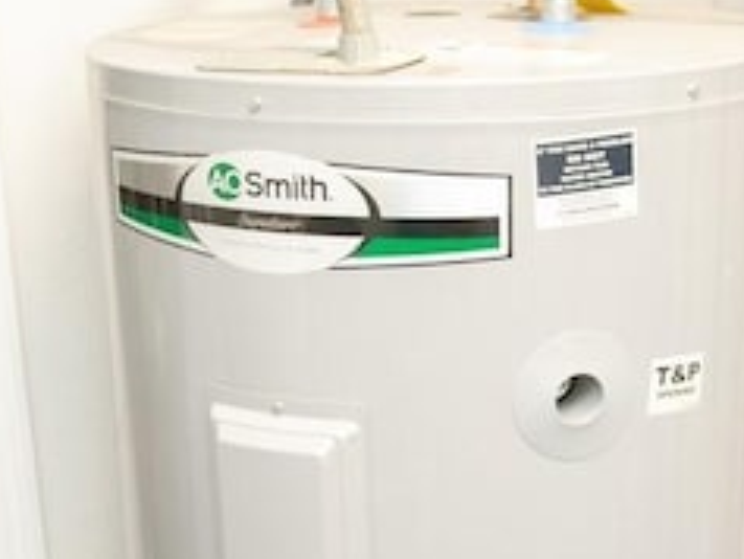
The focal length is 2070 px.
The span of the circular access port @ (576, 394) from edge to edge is 0.10 m.
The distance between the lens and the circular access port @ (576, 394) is 1.51 m.
